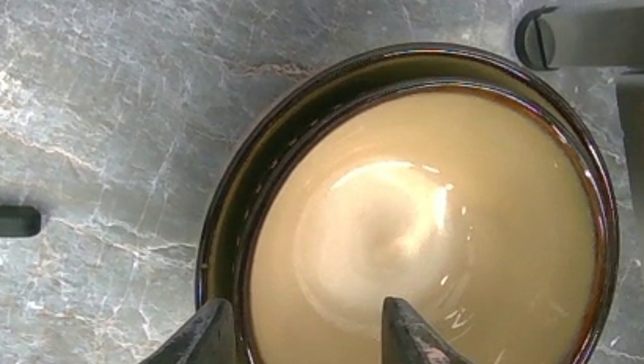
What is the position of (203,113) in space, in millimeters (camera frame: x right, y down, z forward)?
(-40, -23, 233)

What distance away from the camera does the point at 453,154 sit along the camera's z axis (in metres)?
0.195

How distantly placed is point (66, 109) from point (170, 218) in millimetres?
49

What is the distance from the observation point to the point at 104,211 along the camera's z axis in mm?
228

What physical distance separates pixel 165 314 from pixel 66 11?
0.349ft

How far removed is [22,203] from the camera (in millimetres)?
221

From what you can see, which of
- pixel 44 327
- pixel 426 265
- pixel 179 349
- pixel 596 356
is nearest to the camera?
pixel 179 349

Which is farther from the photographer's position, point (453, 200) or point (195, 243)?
point (195, 243)

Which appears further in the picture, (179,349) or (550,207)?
(550,207)

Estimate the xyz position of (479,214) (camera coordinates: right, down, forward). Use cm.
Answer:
(4.6, 1.0, 19.9)

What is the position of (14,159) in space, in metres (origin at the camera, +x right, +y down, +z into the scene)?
(-0.099, -0.007, 0.218)

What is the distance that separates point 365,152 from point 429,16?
84mm

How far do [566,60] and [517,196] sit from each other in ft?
0.247

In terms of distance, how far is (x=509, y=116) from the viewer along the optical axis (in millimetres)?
189

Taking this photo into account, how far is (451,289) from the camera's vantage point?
0.203m

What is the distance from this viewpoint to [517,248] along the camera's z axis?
200 millimetres

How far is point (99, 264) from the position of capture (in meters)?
0.230

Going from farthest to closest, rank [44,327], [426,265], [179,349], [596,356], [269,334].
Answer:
[596,356], [44,327], [426,265], [269,334], [179,349]

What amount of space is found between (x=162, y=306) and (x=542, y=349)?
0.129m

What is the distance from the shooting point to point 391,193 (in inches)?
7.82

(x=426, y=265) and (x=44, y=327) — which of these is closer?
(x=426, y=265)

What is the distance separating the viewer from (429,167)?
7.76 inches

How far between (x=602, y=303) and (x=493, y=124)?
0.065 m
